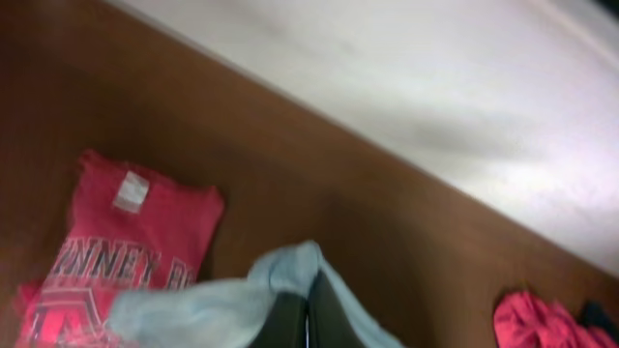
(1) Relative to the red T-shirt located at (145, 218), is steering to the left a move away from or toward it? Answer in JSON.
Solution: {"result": "toward"}
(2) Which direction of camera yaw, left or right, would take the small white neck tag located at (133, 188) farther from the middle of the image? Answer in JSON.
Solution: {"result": "right"}
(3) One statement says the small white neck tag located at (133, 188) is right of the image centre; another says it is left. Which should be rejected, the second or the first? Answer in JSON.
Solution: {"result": "the first"}
